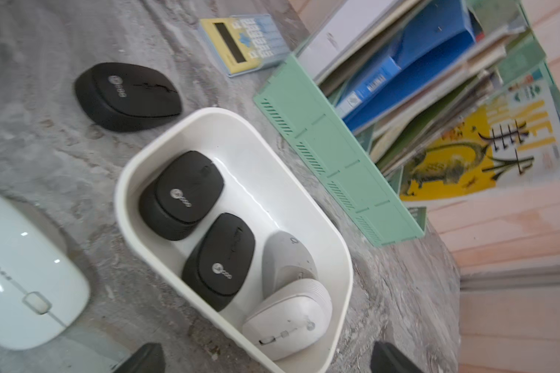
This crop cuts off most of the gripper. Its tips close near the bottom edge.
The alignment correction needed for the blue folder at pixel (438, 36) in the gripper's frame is 18 cm to the right and 13 cm up.
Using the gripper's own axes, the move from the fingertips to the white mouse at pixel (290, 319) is 2 cm to the right, 11 cm down and 11 cm forward.
